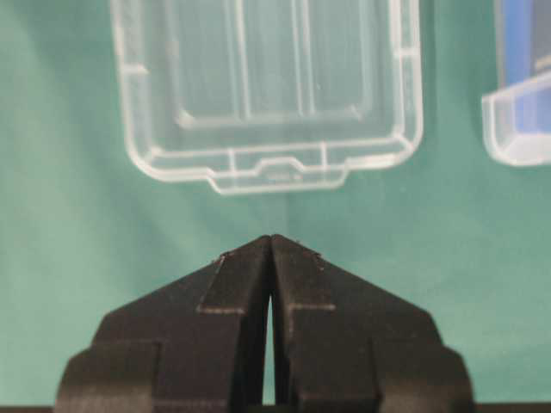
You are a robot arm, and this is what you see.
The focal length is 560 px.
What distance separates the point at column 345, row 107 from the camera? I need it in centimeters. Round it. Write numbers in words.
Thirty-seven centimetres
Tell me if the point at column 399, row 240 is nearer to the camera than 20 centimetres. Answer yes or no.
No
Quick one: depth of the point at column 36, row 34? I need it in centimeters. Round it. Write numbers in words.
Thirty-seven centimetres
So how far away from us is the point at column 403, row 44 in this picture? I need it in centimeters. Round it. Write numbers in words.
Thirty-seven centimetres
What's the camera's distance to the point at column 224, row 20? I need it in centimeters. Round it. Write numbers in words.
Thirty-six centimetres
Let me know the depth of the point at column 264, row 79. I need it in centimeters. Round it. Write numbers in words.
Thirty-seven centimetres
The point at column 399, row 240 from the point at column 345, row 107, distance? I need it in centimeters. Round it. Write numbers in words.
Ten centimetres
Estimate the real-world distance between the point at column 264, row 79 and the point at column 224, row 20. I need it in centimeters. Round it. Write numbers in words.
Five centimetres
